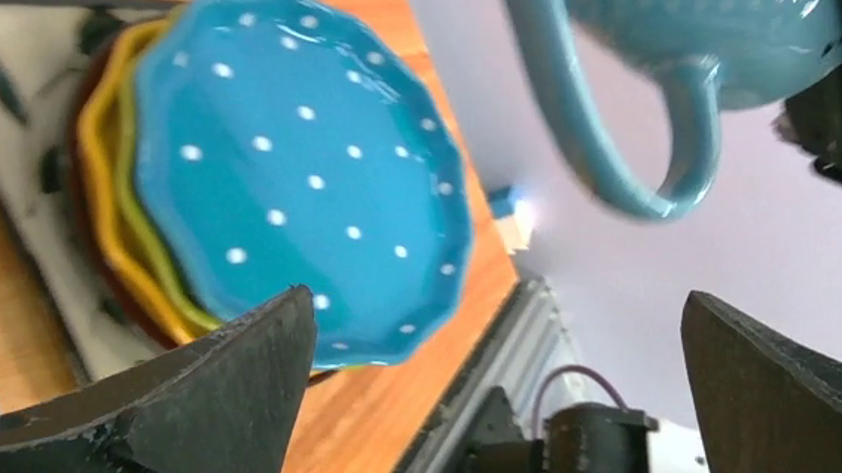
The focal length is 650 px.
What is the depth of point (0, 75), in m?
0.257
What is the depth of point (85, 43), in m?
0.292
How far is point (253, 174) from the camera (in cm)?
29.9
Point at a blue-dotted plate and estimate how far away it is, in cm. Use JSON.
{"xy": [296, 167], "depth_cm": 32.0}
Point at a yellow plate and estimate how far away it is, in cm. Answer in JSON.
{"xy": [95, 125], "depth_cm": 25.5}
